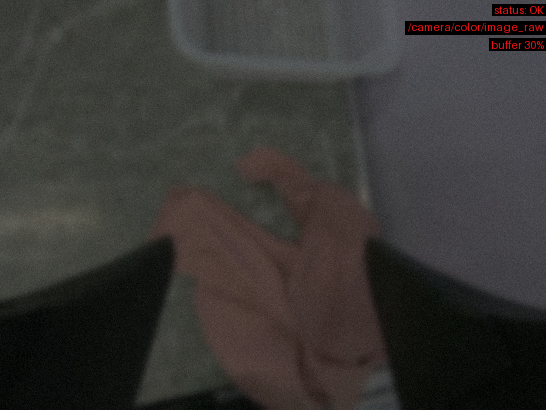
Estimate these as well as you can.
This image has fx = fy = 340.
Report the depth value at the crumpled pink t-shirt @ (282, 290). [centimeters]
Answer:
38.4
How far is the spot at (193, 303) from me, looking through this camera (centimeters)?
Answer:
38.9
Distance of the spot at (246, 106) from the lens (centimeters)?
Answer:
44.7
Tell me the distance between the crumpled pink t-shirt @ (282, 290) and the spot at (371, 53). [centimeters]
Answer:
31.6
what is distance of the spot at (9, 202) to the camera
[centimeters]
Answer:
35.7
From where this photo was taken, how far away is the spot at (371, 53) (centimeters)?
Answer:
42.8
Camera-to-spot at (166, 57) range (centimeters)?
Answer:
42.8
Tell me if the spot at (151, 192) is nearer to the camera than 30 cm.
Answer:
nope
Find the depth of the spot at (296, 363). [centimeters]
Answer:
37.3
